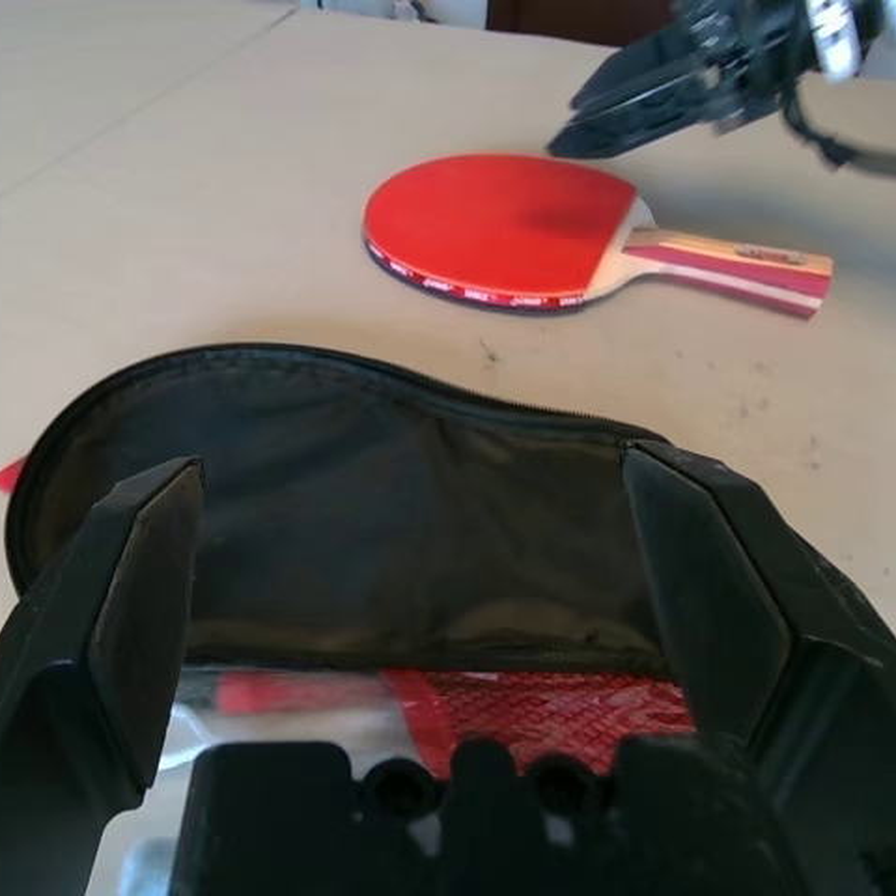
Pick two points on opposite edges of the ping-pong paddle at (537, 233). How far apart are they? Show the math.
Actual span ≈ 24.5 cm
Opposite edges: (364, 219), (829, 258)
Span in the image = √((829 - 364)² + (258 - 219)²) = 467 px
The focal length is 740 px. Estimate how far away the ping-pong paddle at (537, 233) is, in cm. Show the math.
Distance = focal length × actual span / span in the image = 740 × 24.5 / 467 = 38.8 cm
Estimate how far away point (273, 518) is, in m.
0.286
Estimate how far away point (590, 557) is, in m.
0.270
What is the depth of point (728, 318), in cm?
38.4
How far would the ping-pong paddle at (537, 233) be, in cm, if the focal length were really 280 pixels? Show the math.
Distance = focal length × actual span / span in the image = 280 × 24.5 / 467 = 14.7 cm
